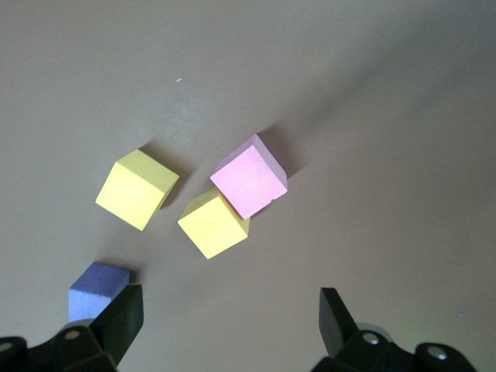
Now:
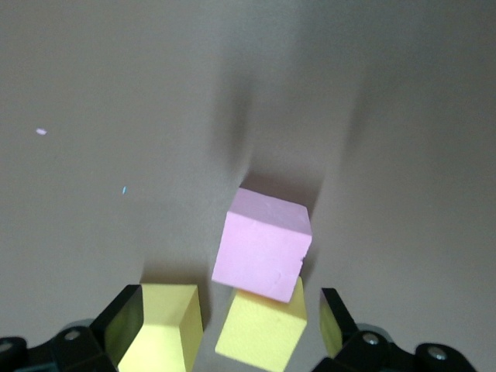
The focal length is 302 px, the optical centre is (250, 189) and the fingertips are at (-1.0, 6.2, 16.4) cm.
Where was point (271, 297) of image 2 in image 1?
[237, 211]
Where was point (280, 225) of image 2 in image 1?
[274, 173]
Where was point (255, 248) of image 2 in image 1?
[251, 176]
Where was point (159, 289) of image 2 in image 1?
[152, 162]
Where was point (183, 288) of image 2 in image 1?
[170, 172]
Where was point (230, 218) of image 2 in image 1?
[251, 150]
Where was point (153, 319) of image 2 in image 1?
[148, 179]
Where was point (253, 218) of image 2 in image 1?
[263, 158]
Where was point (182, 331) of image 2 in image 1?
[163, 198]
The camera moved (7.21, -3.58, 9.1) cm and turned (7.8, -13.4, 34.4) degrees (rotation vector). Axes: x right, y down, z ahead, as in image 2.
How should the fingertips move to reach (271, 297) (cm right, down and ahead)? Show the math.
In image 1: (237, 211)
Lens distortion: small
With the camera's turn undone = (237, 211) rotated by (-7.8, 13.4, -34.4) degrees = (333, 234)
Shift in y = 234 − 297 = -63 px
Pixels from centre = 234 − 189 = 45 px
Depth = (focal length × move down − pixels from centre × move ahead) ÷ shift = (302 × (-3.58) − 45 × 9.1) ÷ (-63) = (-1081.16 − 409.5) ÷ (-63) = -1490.66 ÷ (-63) = 23.7 cm
Right of the camera = (x − centre x) × depth ÷ focal length = (271 − 250) × 23.7 ÷ 302 = 1.6 cm
Down from the camera = (y − centre y) × depth ÷ focal length = (297 − 189) × 23.7 ÷ 302 = 8.5 cm
From the fingertips = (right, down, depth) − fingertips = (1.6, 8.5, 23.7) − (-1.0, 6.2, 16.4) = (2.6, 2.3, 7.3) cm
Would the fingertips close on that exact spot? no
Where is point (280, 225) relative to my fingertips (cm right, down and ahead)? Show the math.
In image 1: (274, 173)
Lens distortion: small
With the camera's turn undone = (274, 173) rotated by (-7.8, 13.4, -34.4) degrees = (342, 180)
Shift in x = 342 − 280 = 62 px
Pixels from centre = 342 − 250 = 92 px
Depth = (focal length × move right − pixels from centre × move ahead) ÷ shift = (302 × 7.21 − 92 × 9.1) ÷ 62 = (2177.42 − 837.2) ÷ 62 = 1340.22 ÷ 62 = 21.6 cm
Right of the camera = (x − centre x) × depth ÷ focal length = (280 − 250) × 21.6 ÷ 302 = 2.1 cm
Down from the camera = (y − centre y) × depth ÷ focal length = (225 − 189) × 21.6 ÷ 302 = 2.6 cm
From the fingertips = (right, down, depth) − fingertips = (2.1, 2.6, 21.6) − (-1.0, 6.2, 16.4) = (3.1, -3.6, 5.2) cm
Would the fingertips close on that exact spot? no
